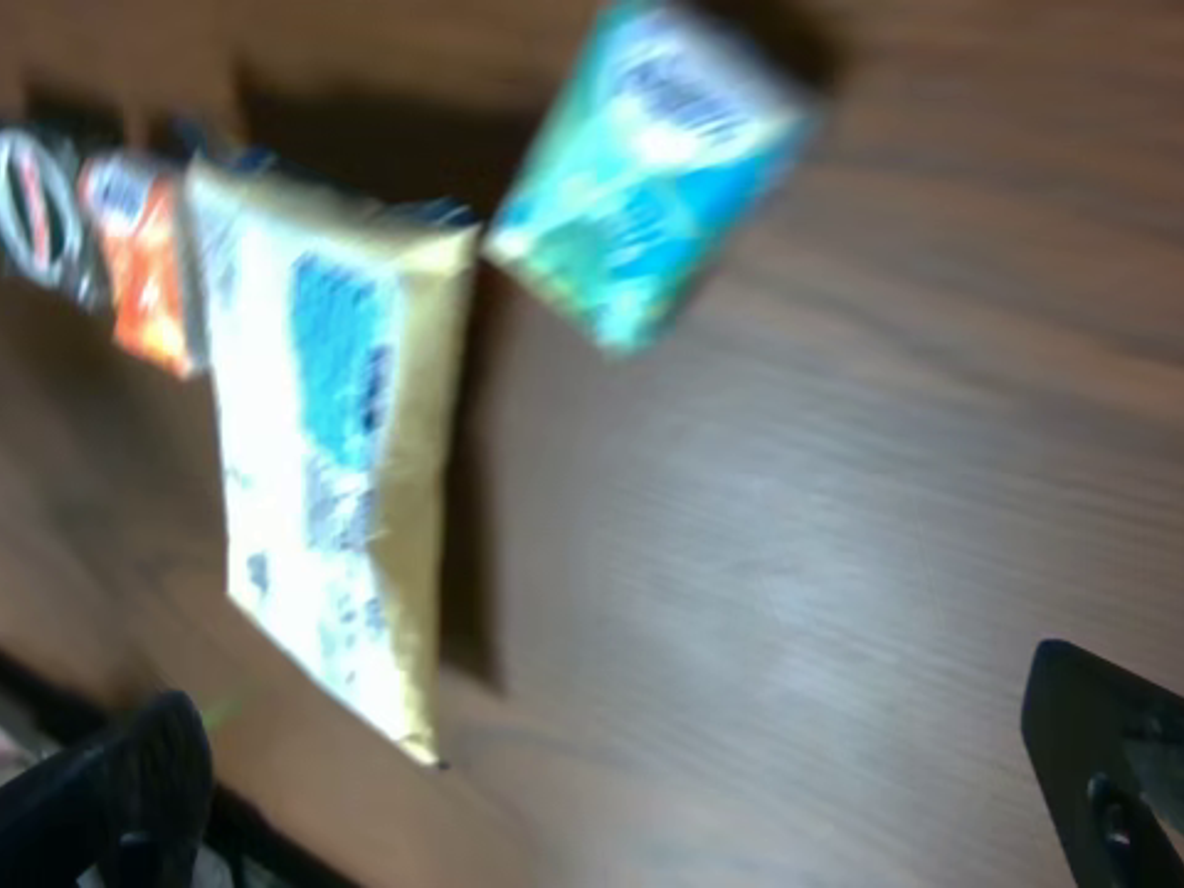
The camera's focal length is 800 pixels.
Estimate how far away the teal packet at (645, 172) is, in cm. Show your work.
Real span ≈ 4.9 cm
Opposite edges: (558, 105), (723, 233)
Apparent span = √((723 - 558)² + (233 - 105)²) = 209 px
Distance from the camera = focal length × real span / apparent span = 800 × 4.9 / 209 = 18.8 cm
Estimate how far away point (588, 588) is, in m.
0.287
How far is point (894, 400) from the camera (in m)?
0.210
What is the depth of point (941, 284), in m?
0.194
